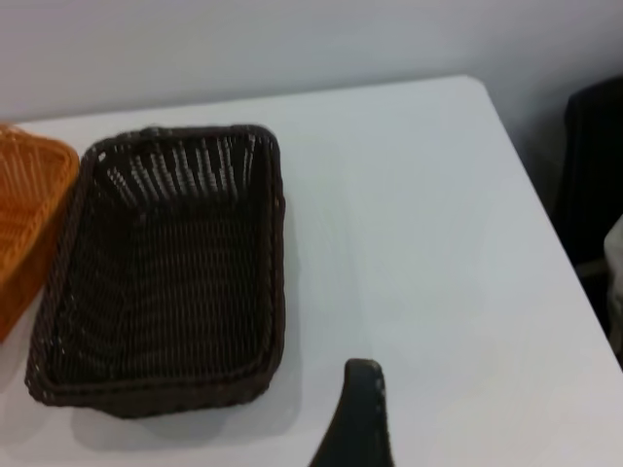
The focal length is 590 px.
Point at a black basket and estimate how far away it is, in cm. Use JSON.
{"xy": [164, 271], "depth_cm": 60.7}
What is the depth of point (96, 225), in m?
0.593
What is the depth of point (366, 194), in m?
0.661
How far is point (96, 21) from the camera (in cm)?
67.6
